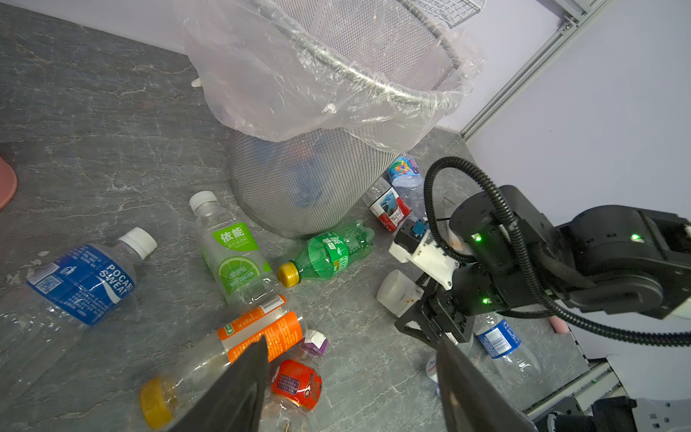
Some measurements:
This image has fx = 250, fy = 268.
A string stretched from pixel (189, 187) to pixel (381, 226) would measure 339 mm.
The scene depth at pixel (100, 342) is 255 mm.
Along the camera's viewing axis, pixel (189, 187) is 374 mm out.
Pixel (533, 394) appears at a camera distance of 466 mm.
